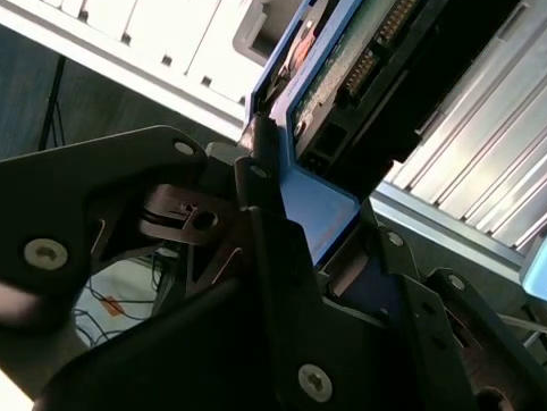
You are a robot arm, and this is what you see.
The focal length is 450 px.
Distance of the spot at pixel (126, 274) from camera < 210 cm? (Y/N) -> Y.
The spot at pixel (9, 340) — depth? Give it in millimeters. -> 66 mm.
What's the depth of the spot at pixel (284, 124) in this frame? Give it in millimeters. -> 152 mm.
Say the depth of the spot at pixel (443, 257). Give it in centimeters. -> 153.2 cm.
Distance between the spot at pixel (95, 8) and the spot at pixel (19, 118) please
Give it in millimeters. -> 1088 mm.
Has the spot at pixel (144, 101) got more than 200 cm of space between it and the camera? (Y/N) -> N.
